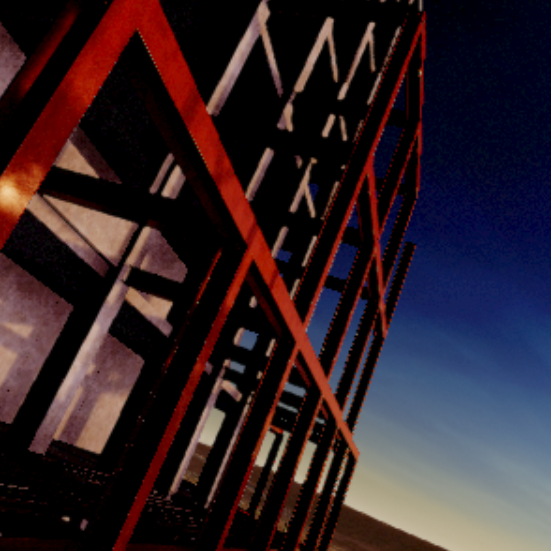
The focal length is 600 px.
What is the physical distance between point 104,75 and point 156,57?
25.7 inches

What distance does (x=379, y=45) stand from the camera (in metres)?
28.4

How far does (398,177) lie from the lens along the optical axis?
54.8 ft

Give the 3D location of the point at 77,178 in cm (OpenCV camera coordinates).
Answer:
(-296, -145, 853)

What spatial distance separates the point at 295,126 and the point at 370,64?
4555 millimetres

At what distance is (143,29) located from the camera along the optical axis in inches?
164

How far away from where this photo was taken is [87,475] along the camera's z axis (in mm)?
11422

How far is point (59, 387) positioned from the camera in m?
11.4

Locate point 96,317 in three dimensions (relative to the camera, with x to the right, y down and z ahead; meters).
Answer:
(-3.62, 0.80, 11.79)

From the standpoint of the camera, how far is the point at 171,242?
72.3ft

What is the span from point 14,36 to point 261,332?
28.1ft

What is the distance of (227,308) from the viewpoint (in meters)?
7.41

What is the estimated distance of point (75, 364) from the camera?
11601mm

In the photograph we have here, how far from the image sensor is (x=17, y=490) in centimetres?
668

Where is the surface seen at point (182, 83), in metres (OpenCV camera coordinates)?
(-0.80, -1.65, 4.90)
